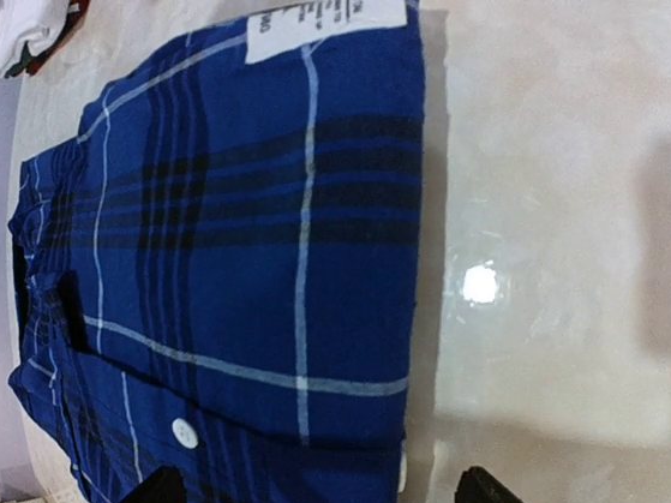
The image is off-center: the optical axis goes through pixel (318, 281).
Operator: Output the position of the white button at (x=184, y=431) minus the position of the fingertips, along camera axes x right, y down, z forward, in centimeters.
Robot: (-5.0, 0.2, 4.5)
